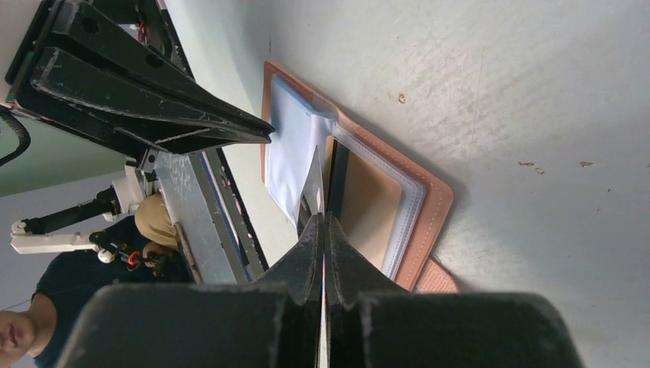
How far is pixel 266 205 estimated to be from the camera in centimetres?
30.4

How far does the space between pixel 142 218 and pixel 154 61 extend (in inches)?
31.09

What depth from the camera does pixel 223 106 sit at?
0.208 metres

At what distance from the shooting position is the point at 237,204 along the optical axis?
1.196ft

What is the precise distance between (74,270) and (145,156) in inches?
39.55

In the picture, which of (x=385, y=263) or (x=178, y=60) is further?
(x=178, y=60)

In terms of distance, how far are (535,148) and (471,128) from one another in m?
0.023

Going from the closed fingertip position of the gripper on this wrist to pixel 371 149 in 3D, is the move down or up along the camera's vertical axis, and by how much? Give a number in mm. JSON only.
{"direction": "up", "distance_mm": 33}

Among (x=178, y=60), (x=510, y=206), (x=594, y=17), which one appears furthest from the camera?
(x=178, y=60)

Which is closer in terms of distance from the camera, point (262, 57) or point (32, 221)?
point (262, 57)

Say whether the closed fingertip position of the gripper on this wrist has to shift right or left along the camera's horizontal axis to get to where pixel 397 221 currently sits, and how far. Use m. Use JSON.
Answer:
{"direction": "right", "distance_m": 0.034}

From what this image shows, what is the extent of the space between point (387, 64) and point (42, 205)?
86.61 inches

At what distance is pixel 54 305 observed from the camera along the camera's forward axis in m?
0.916

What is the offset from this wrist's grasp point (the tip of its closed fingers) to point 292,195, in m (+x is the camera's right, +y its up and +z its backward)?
(-0.022, 0.009, -0.075)

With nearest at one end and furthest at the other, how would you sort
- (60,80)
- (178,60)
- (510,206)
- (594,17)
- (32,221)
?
1. (594,17)
2. (510,206)
3. (60,80)
4. (178,60)
5. (32,221)

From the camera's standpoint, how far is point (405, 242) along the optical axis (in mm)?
158

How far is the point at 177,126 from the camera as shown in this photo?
0.716 ft

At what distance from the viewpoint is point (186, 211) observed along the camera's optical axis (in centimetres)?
60.9

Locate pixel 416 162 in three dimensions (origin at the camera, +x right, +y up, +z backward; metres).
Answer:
(0.039, 0.009, -0.146)

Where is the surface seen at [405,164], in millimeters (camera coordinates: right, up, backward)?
(34, 9, -144)

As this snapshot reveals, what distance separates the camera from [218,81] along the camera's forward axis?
12.20 inches

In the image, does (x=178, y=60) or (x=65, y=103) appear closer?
(x=65, y=103)

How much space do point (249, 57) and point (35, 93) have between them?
0.427ft

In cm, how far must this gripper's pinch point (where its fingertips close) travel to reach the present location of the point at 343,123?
5.3

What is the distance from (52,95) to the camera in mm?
162

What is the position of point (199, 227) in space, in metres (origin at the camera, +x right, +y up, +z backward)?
(-0.213, -0.071, -0.547)

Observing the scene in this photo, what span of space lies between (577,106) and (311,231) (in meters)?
0.090
